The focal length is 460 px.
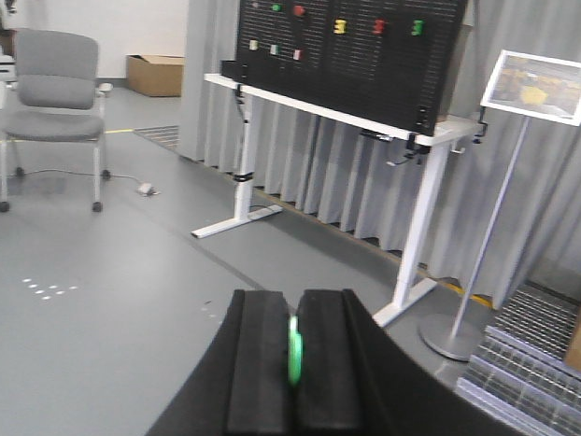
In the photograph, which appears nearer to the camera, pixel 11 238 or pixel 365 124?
pixel 365 124

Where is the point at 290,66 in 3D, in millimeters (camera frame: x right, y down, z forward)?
(-2, -616, 1862)

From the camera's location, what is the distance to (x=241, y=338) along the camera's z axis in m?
0.099

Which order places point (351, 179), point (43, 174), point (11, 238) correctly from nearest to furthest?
point (11, 238) < point (351, 179) < point (43, 174)

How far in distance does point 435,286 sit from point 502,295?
11.84 inches

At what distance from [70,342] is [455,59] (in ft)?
5.333

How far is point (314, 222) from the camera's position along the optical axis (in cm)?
280.8

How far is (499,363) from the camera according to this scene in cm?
160.9

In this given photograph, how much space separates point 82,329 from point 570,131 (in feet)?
6.670

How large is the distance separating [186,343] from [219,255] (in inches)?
25.82

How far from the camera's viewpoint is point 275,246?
2.476 m

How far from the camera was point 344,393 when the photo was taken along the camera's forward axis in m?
0.087

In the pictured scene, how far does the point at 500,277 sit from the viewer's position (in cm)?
215.8

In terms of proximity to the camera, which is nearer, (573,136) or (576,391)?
(576,391)

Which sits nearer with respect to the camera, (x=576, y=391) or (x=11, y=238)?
(x=576, y=391)

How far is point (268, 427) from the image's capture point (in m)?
0.077

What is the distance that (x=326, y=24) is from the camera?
1.706m

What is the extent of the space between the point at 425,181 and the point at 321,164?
971 mm

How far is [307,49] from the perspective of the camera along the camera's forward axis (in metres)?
1.788

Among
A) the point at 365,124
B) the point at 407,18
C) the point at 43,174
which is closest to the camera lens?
the point at 407,18

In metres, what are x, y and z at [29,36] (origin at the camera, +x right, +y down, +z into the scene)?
(-1.452, -1.011, 2.566)

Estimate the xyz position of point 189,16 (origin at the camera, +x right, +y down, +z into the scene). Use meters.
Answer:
(-0.708, -1.411, 3.202)

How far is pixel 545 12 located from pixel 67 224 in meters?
2.387
